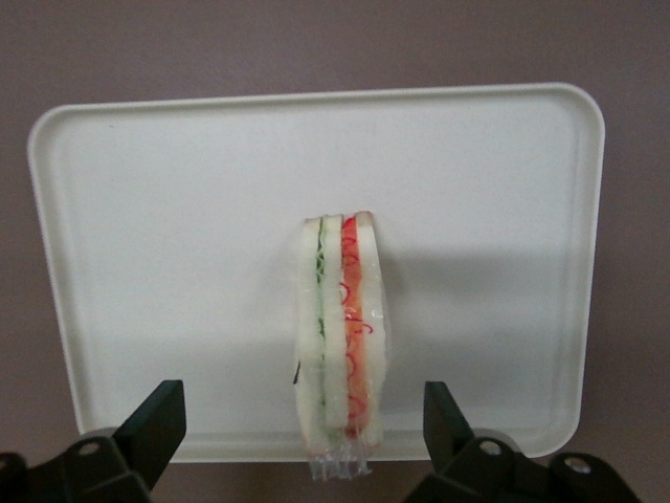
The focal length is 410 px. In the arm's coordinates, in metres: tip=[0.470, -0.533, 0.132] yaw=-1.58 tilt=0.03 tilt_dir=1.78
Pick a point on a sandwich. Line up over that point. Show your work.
Sandwich: at (341, 346)
Going straight down, the gripper lands at: (318, 334)
Offset right in the image ≈ 0.013 m
Offset up in the image ≈ -0.005 m
Image right, in the arm's axes = (cos(yaw), sin(yaw)) = (cos(-1.58), sin(-1.58)) = (-0.009, -1.000)
Image up, in the arm's axes = (-sin(yaw), cos(yaw)) = (1.000, -0.009)
Move = offset right × image right + offset up × image up = 0.013 × (-0.009, -1.000) + (-0.005) × (1.000, -0.009) = (-0.005, -0.013) m
New position = tip + move = (0.470, -0.533) + (-0.005, -0.013) = (0.465, -0.546) m
Length of the move = √((-0.005)² + (-0.013)²) = 0.014 m
Lined up before the move (within 0.02 m)? 0.014 < 0.02, so yes
